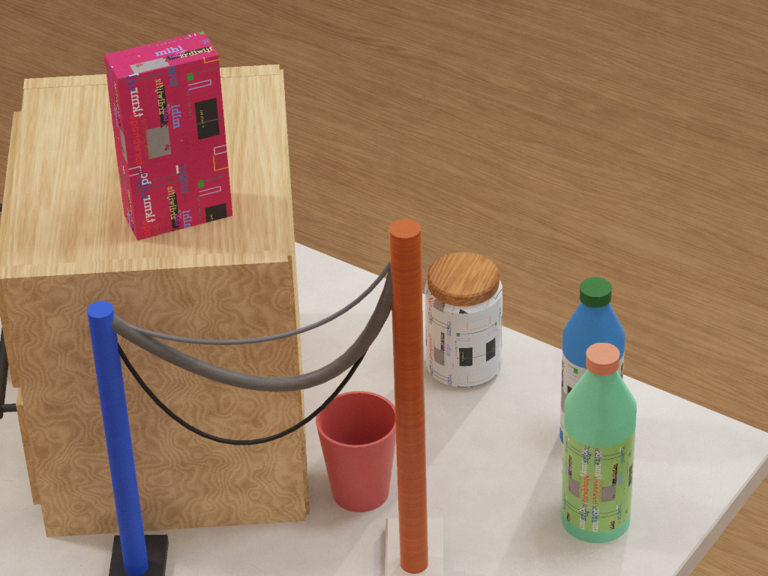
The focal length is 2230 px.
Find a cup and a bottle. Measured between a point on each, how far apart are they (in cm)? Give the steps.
Cup: pixel (358, 448), depth ≈ 207.7 cm
Bottle: pixel (598, 450), depth ≈ 202.9 cm
Offset across the image ≈ 21.8 cm
Depth offset = 207.7 − 202.9 = 4.8 cm
Straight-line distance = √(offset across the image² + depth offset²) = √(21.8² + 4.8²) = 22.3 cm
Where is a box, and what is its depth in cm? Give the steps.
Position in the image: (169, 134)
Edges: (114, 143), (224, 129)
Apparent size = √((224 − 114)² + (143 − 129)²) = 111 px
Real size ≈ 9.5 cm
Depth = focal length × real size / apparent size = 2230 × 9.5 / 111 = 190.9 cm
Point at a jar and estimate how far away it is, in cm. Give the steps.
Position in the image: (463, 319)
Edges: (463, 252), (463, 387)
Apparent size = 387 − 252 = 135 px
Real size ≈ 13.8 cm
Depth = focal length × real size / apparent size = 2230 × 13.8 / 135 = 228.0 cm
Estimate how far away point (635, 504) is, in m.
2.143
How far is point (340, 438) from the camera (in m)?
2.154
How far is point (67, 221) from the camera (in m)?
1.993
